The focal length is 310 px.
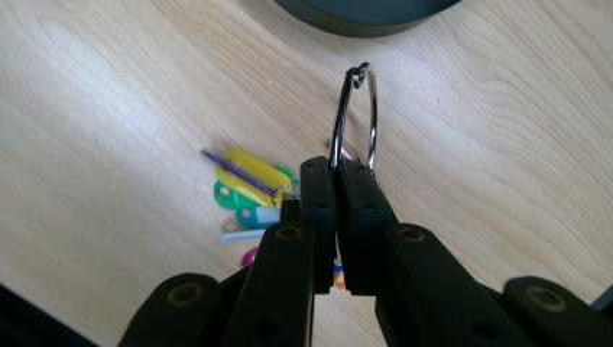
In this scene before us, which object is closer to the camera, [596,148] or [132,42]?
[132,42]

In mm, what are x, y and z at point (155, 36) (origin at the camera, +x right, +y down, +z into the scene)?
(-80, -74, 167)

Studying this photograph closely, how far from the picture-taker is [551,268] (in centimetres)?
21.9

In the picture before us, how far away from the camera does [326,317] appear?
20.9cm

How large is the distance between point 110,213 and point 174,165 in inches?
1.88

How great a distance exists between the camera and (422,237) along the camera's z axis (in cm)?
7.4

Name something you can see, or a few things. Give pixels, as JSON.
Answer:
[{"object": "metal ring", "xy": [354, 114]}]

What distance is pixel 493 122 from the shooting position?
0.637 ft

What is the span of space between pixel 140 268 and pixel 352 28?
18.4 centimetres

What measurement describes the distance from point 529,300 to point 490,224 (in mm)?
173

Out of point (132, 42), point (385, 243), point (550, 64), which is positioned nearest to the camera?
point (385, 243)

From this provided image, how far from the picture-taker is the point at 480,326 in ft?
0.162

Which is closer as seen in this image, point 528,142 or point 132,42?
point 132,42

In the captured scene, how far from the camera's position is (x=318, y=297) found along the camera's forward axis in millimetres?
206

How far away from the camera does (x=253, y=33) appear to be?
0.561 feet

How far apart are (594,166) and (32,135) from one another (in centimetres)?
34.5

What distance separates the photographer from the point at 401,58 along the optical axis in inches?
7.13

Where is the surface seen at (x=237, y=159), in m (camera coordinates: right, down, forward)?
(-0.038, -0.008, 0.179)
